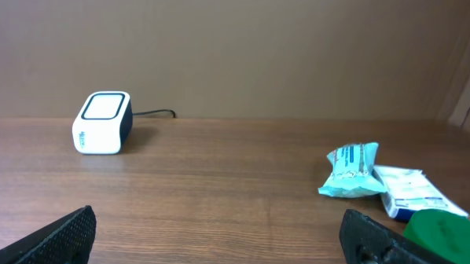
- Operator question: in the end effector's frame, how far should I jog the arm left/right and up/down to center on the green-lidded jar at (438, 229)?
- The gripper should go 7.4 in right and 3.9 in down.
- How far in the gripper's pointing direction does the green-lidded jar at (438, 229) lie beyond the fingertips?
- Estimated 3.5 in.
